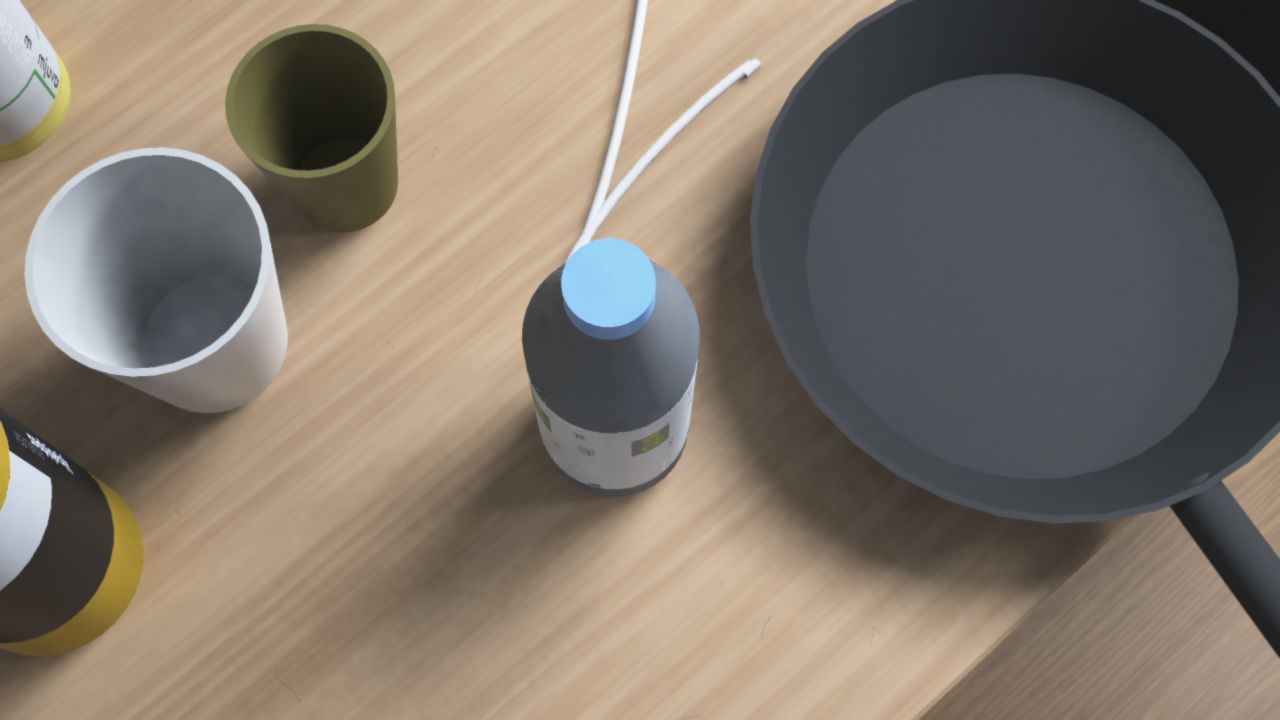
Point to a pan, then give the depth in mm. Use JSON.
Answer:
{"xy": [1037, 262], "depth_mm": 703}

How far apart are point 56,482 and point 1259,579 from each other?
0.442 m

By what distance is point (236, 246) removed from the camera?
668 millimetres

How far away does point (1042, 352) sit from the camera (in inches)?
27.21

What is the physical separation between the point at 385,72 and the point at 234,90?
59mm

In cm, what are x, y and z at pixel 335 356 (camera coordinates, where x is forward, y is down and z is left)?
(69.4, -0.1, 12.9)

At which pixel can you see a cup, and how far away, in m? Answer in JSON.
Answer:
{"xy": [319, 123], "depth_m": 0.706}

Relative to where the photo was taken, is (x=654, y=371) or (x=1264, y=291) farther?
(x=1264, y=291)

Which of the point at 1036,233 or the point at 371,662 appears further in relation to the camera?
the point at 1036,233

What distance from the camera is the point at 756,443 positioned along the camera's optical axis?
2.241ft

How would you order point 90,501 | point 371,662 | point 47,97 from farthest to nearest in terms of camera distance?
point 47,97 > point 371,662 > point 90,501

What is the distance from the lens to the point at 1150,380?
688 millimetres

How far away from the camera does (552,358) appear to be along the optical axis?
1.808ft

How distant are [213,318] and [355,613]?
0.464 feet

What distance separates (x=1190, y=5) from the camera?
3.341 feet

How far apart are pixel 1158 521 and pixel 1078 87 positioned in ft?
2.387

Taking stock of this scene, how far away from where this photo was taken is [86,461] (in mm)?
680

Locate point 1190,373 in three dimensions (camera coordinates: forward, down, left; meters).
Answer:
(0.689, 0.006, -0.232)

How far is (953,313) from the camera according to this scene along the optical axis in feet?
2.284
